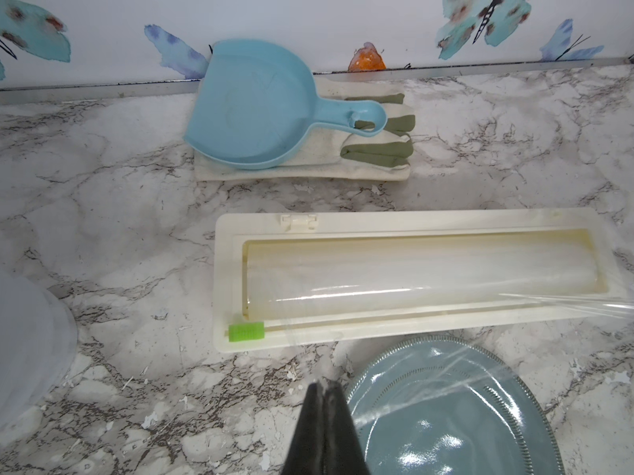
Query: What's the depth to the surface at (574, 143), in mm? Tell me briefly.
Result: The distance from the camera to the surface at (574, 143) is 387mm.
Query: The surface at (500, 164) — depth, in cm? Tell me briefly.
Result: Measured from the camera, the surface at (500, 164) is 35.5cm away.
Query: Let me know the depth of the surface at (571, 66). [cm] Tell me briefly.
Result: The surface at (571, 66) sits 44.0cm from the camera.
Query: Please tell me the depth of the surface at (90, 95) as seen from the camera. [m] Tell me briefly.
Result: In camera coordinates, the surface at (90, 95) has a depth of 0.299m.
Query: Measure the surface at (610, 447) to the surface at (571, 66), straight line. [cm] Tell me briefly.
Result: The distance separating the surface at (610, 447) and the surface at (571, 66) is roughly 51.2cm.
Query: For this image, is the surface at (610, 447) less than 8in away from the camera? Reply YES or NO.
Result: NO.
